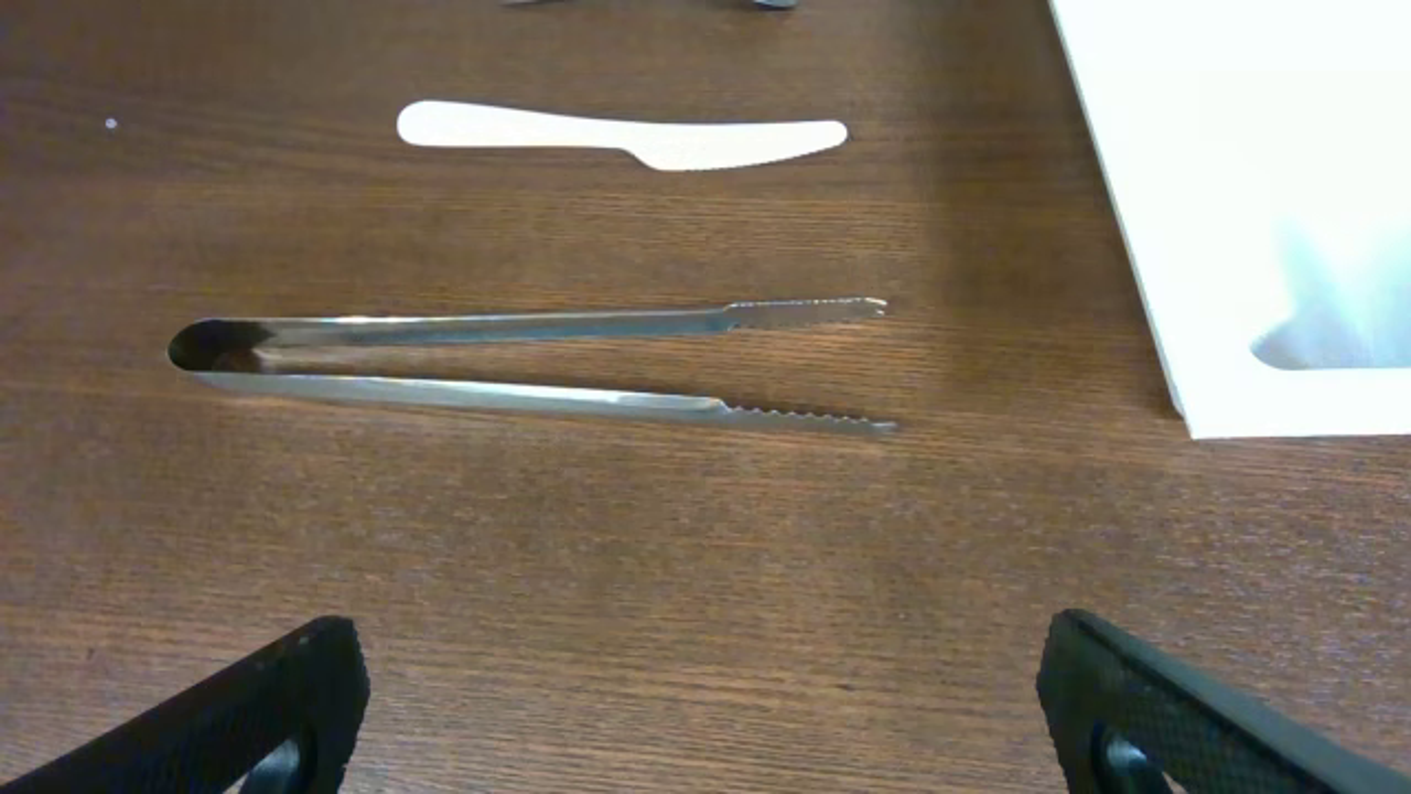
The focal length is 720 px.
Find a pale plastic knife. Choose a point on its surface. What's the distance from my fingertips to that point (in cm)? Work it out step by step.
Where the fingertips would meet: at (701, 652), depth ~ 9.5 cm
Pale plastic knife: at (677, 146), depth ~ 26.7 cm
Ahead = object depth - fingertip depth = 26.7 - 9.5 = 17.2 cm
Right of the fingertips ~ -1.1 cm
Down from the fingertips ~ -12.8 cm
Total distance = sqrt(ahead**2 + right**2 + down**2) = sqrt(17.2**2 + (-1.1)**2 + (-12.8)**2) = 21.5 cm
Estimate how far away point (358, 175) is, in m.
0.279
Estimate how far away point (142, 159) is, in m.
0.296
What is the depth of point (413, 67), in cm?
30.4
